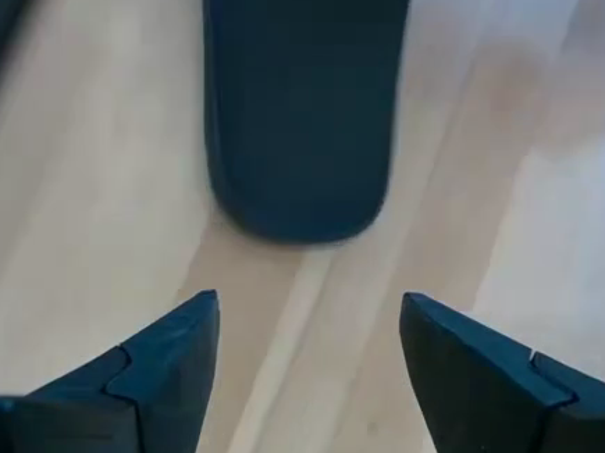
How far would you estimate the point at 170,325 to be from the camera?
81 mm

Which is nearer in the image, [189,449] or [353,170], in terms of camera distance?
[189,449]

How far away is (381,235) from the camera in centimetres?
22.6

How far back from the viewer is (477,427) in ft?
0.246

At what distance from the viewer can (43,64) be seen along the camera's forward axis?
0.594ft

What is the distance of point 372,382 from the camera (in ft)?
0.728

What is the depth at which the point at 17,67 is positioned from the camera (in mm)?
178

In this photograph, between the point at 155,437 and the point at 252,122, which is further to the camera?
the point at 252,122

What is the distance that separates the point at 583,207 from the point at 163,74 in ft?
0.774

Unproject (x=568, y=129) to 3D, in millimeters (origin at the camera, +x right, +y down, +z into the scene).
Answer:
(148, -54, 261)

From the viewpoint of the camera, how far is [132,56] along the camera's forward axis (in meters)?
0.193

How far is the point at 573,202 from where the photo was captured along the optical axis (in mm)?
261

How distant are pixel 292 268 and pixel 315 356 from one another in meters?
0.043

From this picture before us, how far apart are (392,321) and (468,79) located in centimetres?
13.2

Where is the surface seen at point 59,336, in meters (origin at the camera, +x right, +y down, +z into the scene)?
(-0.102, 0.046, 0.180)

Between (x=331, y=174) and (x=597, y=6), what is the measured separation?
0.629ft

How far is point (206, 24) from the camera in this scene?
20.2 centimetres

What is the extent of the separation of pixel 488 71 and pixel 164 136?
0.173 meters

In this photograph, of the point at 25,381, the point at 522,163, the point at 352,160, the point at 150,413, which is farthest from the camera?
the point at 522,163

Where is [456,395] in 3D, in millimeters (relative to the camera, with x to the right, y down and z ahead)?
(27, 30, 81)

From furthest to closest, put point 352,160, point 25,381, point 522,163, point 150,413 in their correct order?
1. point 522,163
2. point 352,160
3. point 25,381
4. point 150,413

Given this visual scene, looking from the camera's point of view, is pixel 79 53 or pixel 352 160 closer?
pixel 79 53
